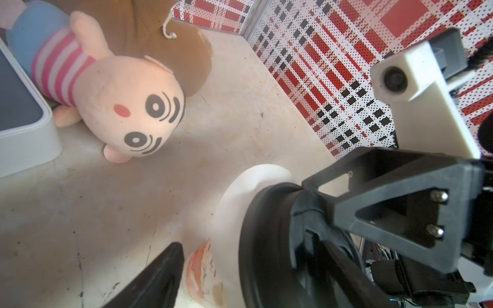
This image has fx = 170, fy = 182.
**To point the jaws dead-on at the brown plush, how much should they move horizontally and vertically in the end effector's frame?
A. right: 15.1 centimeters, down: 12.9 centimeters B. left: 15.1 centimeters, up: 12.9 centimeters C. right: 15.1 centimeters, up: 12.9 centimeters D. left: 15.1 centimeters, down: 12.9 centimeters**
B. left: 15.1 centimeters, up: 12.9 centimeters

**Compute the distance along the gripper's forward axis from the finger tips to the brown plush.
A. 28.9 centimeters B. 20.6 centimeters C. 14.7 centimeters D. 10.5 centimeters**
B. 20.6 centimeters

